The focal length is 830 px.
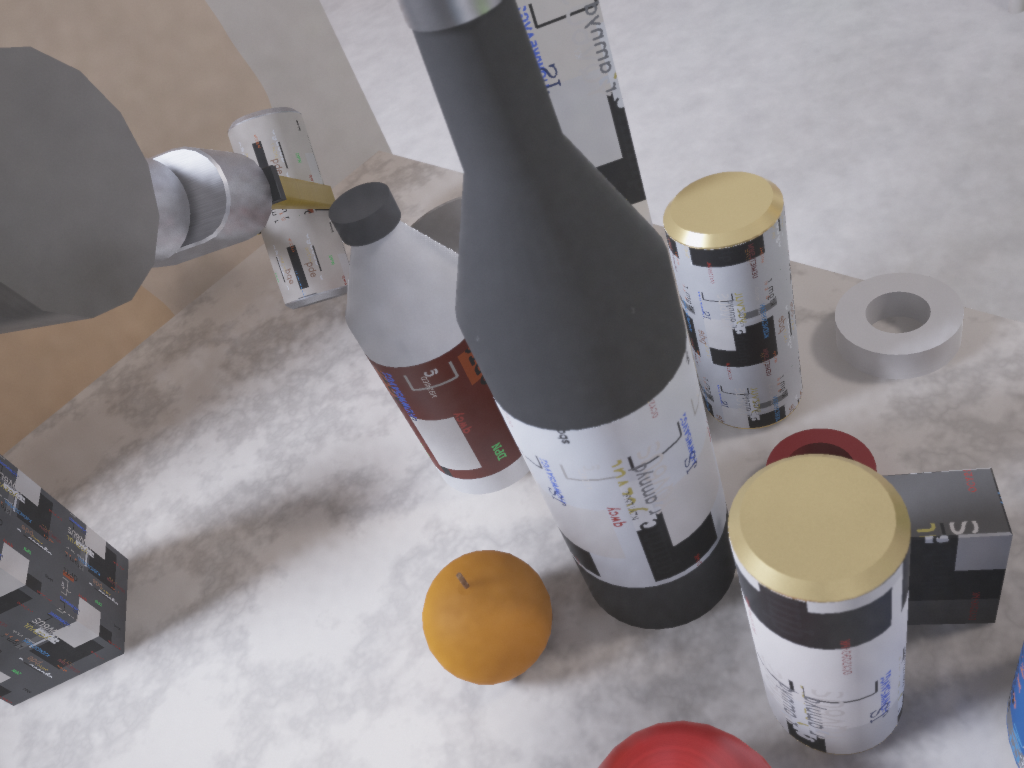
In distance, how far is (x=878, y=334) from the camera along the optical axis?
440 millimetres

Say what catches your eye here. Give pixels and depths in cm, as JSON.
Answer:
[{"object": "bottle", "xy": [422, 341], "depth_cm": 39.0}]

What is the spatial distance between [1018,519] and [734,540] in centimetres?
19.2

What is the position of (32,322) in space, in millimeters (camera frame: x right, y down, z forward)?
(-183, -23, 317)

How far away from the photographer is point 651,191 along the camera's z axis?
1660mm

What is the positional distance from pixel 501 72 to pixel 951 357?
32.7cm

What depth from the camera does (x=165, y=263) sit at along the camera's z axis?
47.3 centimetres

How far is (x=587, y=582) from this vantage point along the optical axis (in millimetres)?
393

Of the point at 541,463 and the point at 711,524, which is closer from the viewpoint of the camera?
the point at 541,463

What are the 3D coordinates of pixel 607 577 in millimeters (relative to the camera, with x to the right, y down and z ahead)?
(42, 85, 363)

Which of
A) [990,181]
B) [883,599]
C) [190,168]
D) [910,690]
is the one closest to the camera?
[883,599]

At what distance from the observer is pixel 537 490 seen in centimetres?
46.5

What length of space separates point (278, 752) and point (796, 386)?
320mm

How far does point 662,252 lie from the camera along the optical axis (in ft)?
0.894

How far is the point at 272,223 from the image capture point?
0.573 m

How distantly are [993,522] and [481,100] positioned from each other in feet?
0.774

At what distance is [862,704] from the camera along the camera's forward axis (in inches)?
11.49

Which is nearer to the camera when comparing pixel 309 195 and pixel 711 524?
pixel 711 524
